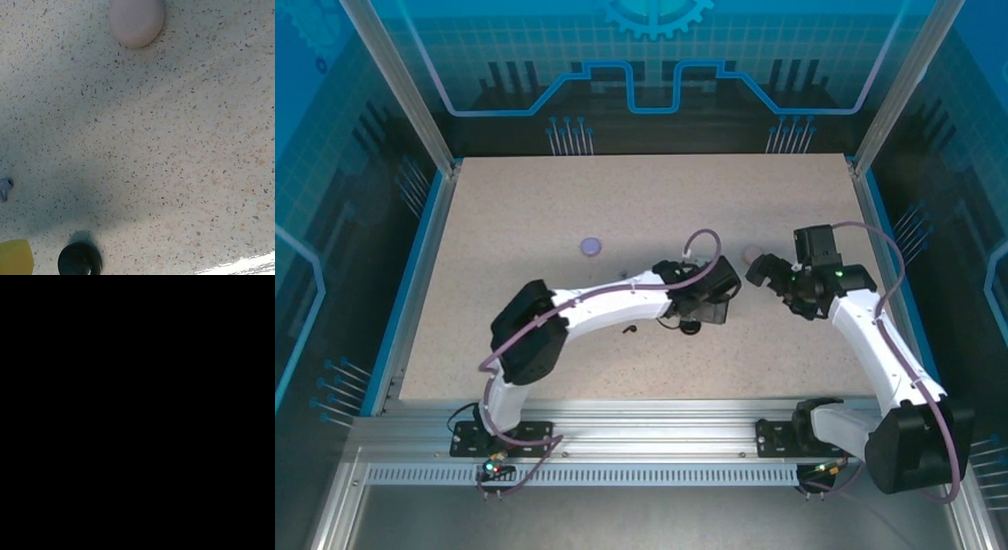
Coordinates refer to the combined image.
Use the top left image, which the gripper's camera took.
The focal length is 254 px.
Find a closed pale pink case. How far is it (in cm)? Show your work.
Pixel: (136, 19)
Endpoints: (110, 23), (163, 23)
Size in pixels = 163 - 110 = 53 px
True size ≈ 4.5 cm
Distance from the camera = focal length · true size / size in pixels = 254 · 4.5 / 53 = 21.6 cm
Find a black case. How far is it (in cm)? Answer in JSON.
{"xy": [79, 265], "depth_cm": 25.3}
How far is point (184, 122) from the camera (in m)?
0.217
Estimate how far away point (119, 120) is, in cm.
24.1
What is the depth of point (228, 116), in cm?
20.3
